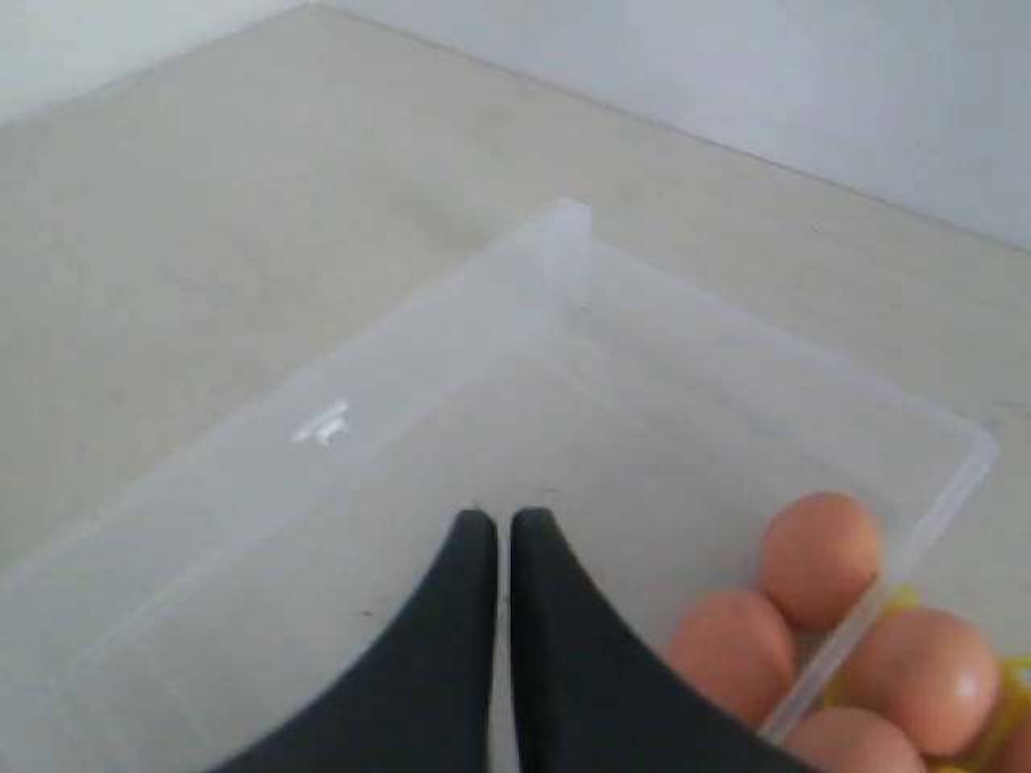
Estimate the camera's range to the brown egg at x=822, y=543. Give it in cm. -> Relative to the camera, the brown egg at x=822, y=543 sits at a depth of 29 cm.
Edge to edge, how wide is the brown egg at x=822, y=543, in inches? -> The width across the brown egg at x=822, y=543 works out to 2 in.
